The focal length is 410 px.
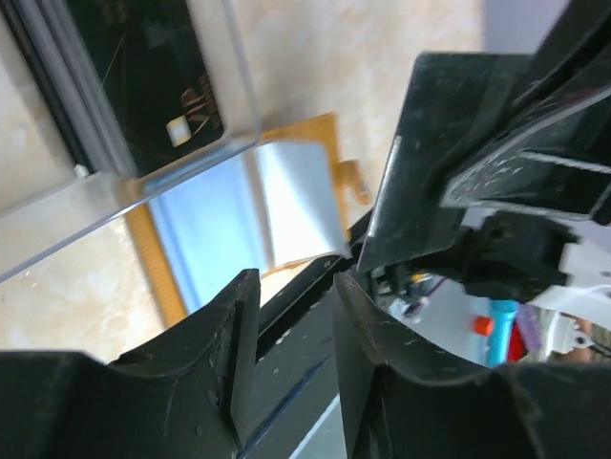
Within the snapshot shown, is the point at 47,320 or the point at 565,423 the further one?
the point at 47,320

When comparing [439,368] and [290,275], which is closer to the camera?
[439,368]

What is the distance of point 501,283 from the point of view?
39.5 centimetres

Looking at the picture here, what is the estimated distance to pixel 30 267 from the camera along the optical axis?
0.601ft

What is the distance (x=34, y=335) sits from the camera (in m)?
0.190

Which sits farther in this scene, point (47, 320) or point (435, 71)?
point (47, 320)

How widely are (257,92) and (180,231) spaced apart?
105mm

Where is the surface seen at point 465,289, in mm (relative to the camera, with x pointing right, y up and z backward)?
(165, -62, -432)

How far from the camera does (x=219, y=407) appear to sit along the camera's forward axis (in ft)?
0.244

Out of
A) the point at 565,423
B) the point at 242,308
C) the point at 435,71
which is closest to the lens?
the point at 565,423

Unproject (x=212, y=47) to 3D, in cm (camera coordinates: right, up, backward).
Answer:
(-5.4, 10.6, -23.7)

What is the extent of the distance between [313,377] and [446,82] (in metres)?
0.307

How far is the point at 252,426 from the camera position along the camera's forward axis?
0.326 meters

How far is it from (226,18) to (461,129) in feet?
0.540

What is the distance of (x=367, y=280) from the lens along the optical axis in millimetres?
432

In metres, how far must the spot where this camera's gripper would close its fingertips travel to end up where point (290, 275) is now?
0.186

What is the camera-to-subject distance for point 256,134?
0.906 ft

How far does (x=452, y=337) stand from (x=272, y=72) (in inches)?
22.23

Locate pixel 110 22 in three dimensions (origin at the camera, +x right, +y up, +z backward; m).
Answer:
(-0.074, 0.078, -0.152)

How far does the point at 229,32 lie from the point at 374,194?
0.220 m

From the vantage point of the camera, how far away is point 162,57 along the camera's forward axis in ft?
0.561

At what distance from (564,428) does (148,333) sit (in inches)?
9.48

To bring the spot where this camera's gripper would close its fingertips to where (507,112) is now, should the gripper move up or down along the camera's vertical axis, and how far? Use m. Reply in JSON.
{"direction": "up", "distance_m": 0.063}

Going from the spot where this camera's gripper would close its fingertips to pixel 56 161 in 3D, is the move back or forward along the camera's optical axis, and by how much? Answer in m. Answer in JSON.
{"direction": "forward", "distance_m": 0.035}

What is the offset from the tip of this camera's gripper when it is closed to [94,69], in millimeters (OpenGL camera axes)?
(-75, 79, -2)

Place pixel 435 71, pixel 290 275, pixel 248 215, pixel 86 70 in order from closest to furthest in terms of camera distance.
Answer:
pixel 435 71 → pixel 86 70 → pixel 248 215 → pixel 290 275

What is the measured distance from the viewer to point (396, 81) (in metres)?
0.407
